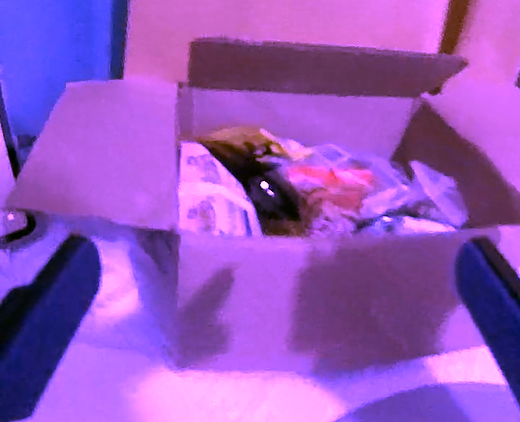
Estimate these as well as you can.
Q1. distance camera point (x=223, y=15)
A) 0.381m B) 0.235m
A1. A) 0.381m

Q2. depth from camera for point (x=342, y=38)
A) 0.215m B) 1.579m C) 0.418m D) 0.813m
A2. C) 0.418m

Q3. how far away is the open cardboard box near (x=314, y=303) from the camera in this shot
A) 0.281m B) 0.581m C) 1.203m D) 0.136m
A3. A) 0.281m

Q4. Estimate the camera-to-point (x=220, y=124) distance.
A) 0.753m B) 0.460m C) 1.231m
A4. B) 0.460m

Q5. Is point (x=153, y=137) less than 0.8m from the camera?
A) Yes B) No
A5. A) Yes

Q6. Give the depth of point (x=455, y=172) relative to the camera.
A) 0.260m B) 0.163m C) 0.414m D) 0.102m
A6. C) 0.414m

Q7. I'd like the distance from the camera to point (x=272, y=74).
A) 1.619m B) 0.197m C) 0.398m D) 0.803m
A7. C) 0.398m

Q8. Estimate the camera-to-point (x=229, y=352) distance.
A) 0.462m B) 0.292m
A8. B) 0.292m

